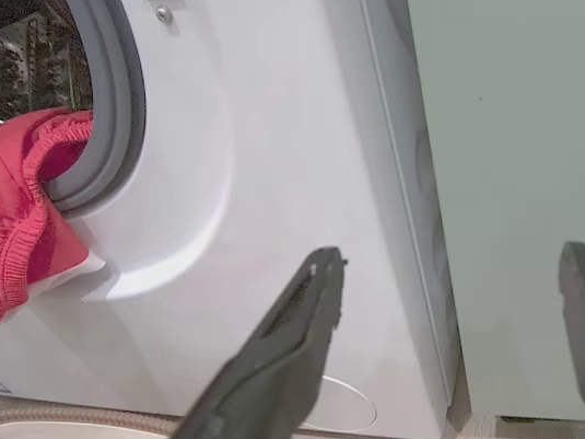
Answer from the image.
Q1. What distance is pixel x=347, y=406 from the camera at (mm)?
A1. 532mm

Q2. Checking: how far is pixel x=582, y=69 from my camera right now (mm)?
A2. 235mm

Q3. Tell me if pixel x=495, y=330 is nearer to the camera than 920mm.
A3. yes

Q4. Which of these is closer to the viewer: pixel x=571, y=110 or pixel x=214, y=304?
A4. pixel x=571, y=110

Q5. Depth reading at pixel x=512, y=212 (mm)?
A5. 310mm

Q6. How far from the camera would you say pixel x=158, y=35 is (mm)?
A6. 334mm

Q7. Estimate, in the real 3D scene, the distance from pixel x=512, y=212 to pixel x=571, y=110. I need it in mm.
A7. 81mm

